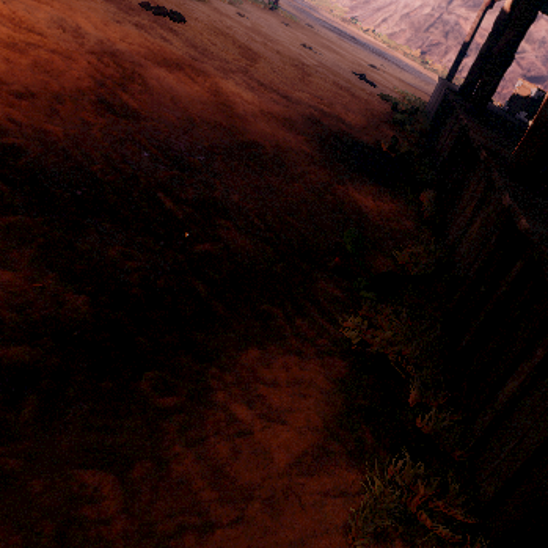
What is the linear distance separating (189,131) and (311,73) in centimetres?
720

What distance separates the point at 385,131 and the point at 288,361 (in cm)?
744

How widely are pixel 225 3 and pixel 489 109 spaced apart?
27.7 feet

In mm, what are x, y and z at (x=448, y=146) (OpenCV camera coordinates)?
(2622, -1873, 7279)

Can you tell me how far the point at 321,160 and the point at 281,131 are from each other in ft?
2.38

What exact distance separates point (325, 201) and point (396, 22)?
45.8 m

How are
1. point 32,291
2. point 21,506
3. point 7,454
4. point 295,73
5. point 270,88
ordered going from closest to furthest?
point 21,506
point 7,454
point 32,291
point 270,88
point 295,73

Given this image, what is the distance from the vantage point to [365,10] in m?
47.8

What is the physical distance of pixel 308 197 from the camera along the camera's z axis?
15.5ft

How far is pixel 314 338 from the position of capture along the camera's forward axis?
282 centimetres

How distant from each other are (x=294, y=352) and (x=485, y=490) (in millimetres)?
1159

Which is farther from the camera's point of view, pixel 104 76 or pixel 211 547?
pixel 104 76

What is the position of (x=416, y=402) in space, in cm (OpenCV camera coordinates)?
(79, 71, 262)

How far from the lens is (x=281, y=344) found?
8.77ft

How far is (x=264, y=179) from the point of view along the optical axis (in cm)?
466

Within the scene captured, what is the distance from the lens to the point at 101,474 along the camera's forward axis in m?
1.73

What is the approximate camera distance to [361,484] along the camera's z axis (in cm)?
203

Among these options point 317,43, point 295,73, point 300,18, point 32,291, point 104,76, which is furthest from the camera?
point 300,18

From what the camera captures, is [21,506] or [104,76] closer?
[21,506]

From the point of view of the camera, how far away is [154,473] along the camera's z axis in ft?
5.95

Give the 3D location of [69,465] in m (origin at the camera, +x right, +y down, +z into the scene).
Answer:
(-0.66, 0.64, 1.76)

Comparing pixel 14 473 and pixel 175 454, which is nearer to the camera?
pixel 14 473

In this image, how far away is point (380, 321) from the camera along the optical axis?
3.19m
